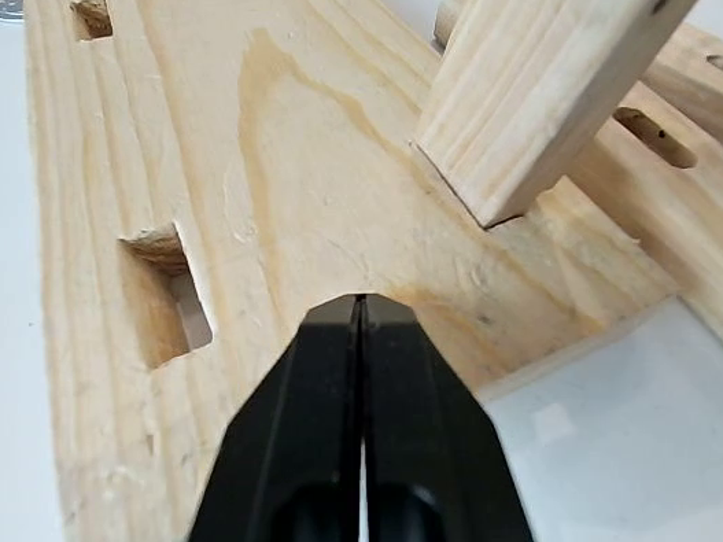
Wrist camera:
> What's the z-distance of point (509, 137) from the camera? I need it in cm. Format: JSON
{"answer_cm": 10.7}
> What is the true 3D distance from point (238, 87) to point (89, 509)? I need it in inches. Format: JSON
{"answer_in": 5.0}
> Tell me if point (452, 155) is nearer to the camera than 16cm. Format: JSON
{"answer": true}
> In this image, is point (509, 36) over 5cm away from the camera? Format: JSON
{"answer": true}
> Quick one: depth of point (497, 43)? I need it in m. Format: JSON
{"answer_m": 0.102}
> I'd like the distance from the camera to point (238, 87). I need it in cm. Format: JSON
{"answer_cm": 14.4}
